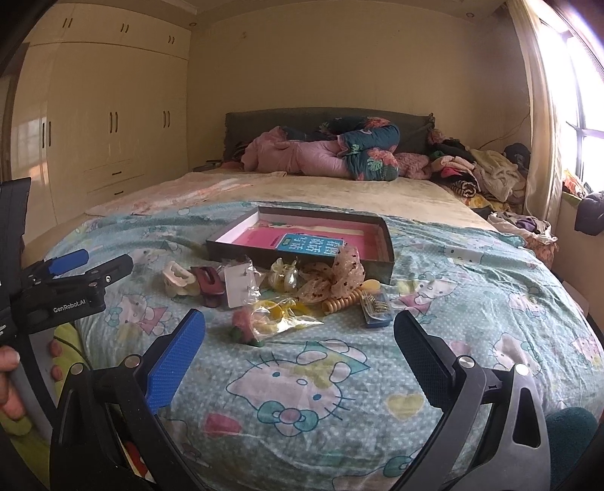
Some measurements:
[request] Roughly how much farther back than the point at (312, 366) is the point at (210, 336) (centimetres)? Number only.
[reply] 3.1
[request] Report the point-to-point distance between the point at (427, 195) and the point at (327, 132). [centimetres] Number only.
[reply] 105.8
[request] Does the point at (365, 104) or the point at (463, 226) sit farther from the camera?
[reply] point at (365, 104)
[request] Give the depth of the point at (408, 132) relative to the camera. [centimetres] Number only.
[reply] 179.8
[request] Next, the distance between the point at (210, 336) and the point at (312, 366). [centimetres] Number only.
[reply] 11.6
